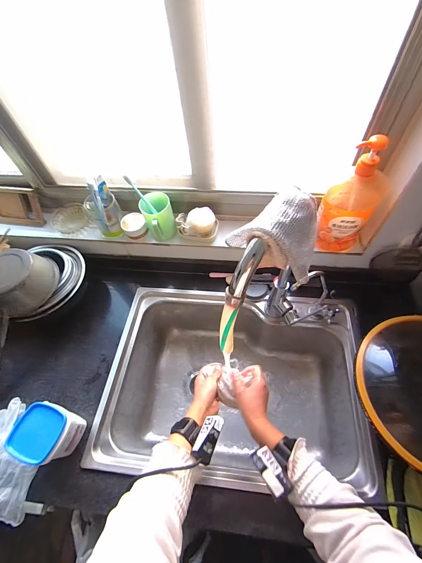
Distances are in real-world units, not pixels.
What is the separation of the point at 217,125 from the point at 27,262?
0.561 meters

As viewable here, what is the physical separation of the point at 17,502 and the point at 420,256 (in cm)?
100.8

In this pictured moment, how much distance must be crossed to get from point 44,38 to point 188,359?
88.6 cm

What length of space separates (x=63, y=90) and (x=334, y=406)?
106.9 centimetres

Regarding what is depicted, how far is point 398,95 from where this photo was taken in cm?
43.4

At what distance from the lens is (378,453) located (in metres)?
0.476

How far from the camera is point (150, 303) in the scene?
738mm

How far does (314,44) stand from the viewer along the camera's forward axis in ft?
1.534

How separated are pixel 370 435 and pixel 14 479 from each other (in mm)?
745

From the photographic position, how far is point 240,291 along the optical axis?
319 mm

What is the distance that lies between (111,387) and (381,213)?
29.59 inches

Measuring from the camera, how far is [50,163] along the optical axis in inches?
27.82

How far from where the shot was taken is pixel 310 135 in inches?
22.30

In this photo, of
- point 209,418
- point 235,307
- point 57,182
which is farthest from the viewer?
point 57,182

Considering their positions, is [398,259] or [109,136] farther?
[109,136]

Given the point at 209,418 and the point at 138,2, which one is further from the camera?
the point at 138,2

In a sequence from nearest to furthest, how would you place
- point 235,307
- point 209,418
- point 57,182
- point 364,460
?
point 235,307 < point 209,418 < point 364,460 < point 57,182

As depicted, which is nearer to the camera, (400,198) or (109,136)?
(400,198)

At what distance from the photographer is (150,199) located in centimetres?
66.2

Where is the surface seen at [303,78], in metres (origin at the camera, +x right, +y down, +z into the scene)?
(0.189, -0.407, 0.511)

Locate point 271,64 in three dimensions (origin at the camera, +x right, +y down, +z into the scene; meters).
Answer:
(0.126, -0.435, 0.516)

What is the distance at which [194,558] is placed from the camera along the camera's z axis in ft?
1.568

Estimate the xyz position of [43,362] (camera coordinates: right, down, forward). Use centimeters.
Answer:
(-46.0, 22.8, 70.8)
